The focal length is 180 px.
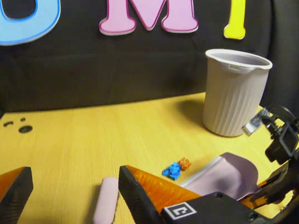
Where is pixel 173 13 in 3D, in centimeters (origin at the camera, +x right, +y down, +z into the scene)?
(10.8, -33.4, 49.3)

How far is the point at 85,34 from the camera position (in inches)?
17.05

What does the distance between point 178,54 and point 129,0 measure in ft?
0.862

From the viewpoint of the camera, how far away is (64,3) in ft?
1.144

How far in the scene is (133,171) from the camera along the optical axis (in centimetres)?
14.4

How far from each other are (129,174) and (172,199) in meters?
0.047

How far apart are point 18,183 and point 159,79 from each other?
1.959 feet

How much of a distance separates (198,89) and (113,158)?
502 mm

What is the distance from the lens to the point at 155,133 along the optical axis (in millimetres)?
552

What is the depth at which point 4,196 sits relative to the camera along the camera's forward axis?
7.4cm

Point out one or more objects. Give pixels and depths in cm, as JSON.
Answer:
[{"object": "broom", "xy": [99, 220], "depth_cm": 24.1}]

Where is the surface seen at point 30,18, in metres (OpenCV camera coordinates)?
(-0.282, -0.277, 0.326)

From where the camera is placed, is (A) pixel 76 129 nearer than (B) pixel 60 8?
No

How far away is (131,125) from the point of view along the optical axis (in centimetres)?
57.6

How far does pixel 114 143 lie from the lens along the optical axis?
1.606 ft

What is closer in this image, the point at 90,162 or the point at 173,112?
the point at 90,162

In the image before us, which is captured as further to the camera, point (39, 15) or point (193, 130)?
point (193, 130)

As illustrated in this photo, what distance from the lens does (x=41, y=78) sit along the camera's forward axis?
1.535 feet
